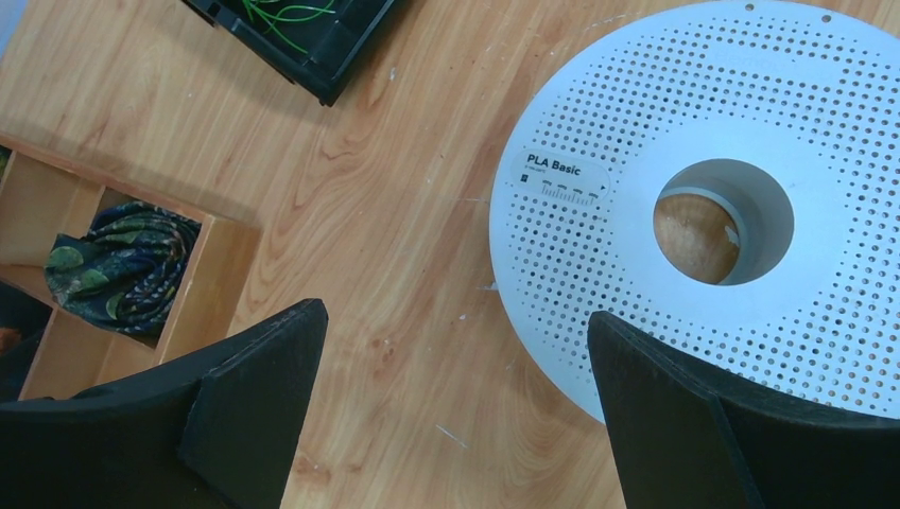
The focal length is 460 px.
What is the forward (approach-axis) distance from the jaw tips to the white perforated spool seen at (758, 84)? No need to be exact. about 104 millimeters
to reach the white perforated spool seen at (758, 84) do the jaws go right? yes
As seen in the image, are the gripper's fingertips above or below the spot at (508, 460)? above
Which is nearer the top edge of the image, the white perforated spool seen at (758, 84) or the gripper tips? the white perforated spool seen at (758, 84)
